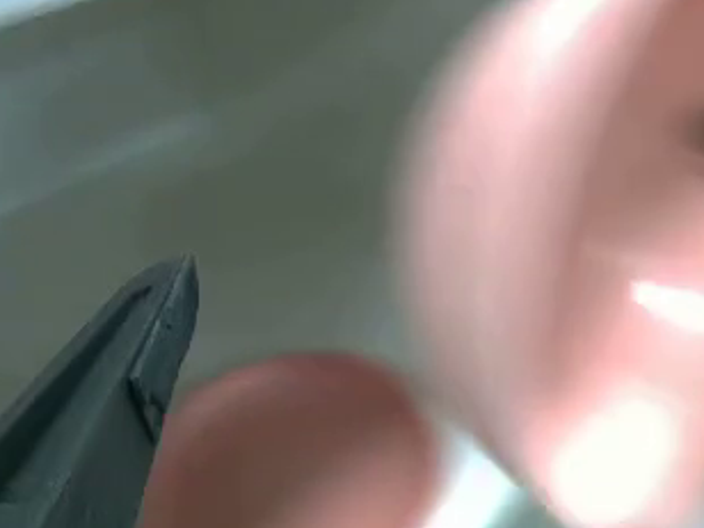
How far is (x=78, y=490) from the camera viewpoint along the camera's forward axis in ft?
0.28

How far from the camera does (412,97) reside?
21.86 inches

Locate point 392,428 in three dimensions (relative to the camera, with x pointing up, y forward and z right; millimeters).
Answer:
(-96, 433, 25)

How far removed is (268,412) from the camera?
0.45 meters

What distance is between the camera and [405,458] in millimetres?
419

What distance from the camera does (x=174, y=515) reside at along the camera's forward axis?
396mm

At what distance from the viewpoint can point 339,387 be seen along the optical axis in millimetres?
458

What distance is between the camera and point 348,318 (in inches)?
20.09

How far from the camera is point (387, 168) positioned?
57.2 cm

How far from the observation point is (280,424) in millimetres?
442
